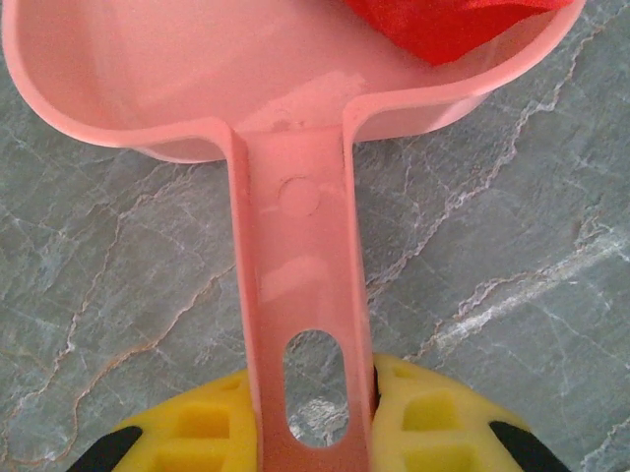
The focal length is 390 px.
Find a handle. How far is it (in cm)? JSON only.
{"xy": [291, 179], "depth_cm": 8.5}
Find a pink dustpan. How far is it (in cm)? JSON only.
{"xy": [270, 86], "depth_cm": 11.7}
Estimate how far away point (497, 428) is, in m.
0.060
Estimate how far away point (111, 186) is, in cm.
12.9
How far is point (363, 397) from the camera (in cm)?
7.6
